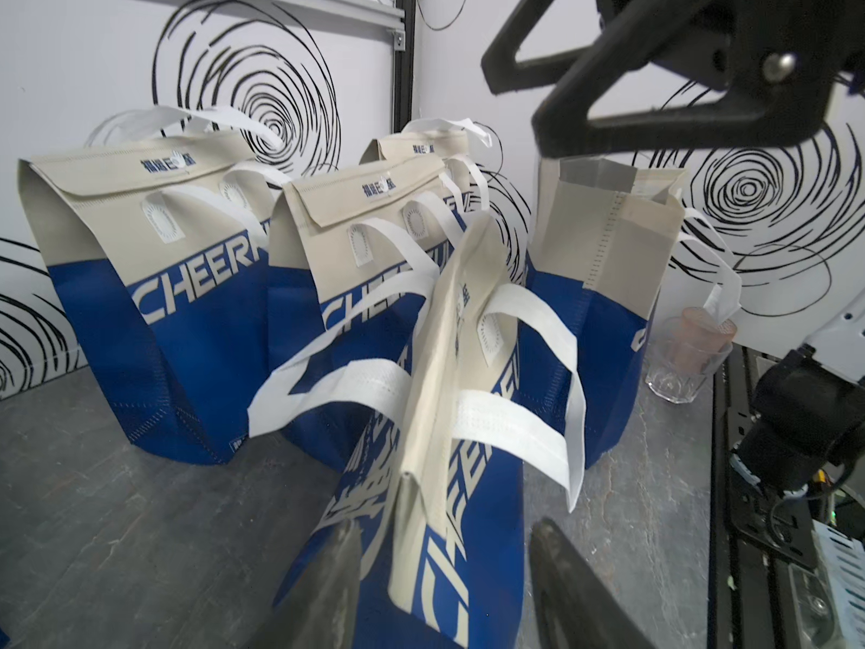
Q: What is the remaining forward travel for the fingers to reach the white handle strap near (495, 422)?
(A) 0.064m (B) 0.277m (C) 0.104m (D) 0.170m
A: A
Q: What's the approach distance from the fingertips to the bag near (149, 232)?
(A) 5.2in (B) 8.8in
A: B
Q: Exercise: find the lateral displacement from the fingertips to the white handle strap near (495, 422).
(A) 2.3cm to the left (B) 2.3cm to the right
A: B
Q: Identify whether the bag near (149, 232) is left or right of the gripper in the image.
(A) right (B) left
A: B
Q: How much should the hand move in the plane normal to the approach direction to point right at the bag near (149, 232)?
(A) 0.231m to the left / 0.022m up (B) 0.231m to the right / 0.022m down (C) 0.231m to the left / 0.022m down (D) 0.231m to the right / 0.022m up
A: A
